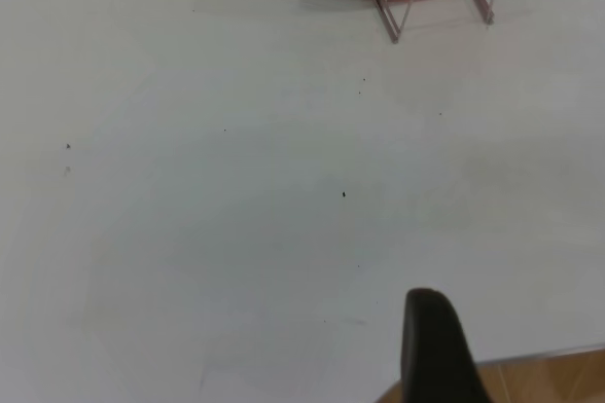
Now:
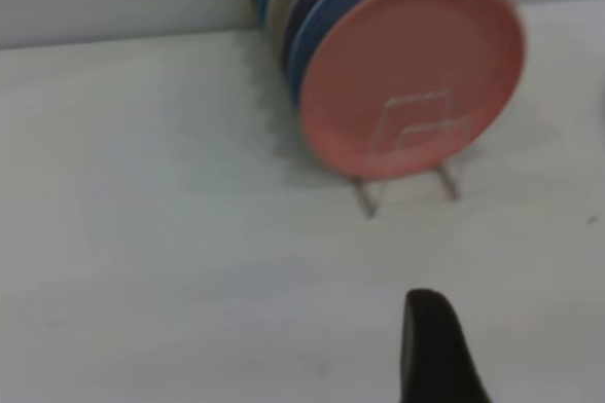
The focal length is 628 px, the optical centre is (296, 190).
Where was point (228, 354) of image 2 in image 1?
[243, 181]
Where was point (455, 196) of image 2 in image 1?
[488, 20]
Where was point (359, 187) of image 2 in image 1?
[382, 9]
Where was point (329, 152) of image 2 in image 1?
out of view
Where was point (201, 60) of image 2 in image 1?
out of view
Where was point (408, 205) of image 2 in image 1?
[435, 29]
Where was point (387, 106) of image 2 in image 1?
out of view
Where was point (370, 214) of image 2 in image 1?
[394, 39]
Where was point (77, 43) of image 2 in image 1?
out of view
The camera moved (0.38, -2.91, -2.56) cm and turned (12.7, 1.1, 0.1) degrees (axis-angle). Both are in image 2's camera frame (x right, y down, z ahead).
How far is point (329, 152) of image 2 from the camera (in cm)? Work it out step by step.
Match in image 1: out of view, so can't triangulate
Depth ≈ 56.5 cm
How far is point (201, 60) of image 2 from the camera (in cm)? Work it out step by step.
Match in image 1: out of view, so can't triangulate
Depth ≈ 70.8 cm
